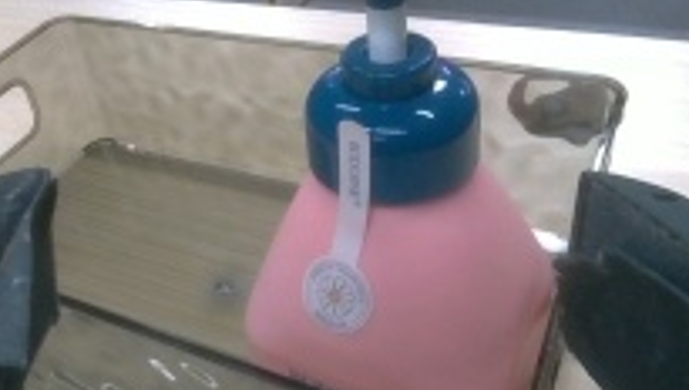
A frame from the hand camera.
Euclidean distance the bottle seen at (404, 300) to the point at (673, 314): 84mm
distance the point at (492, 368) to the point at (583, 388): 102mm
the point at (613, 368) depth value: 95mm
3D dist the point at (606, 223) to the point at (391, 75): 65mm
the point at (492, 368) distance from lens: 172mm
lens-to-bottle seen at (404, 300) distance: 164mm
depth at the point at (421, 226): 161mm
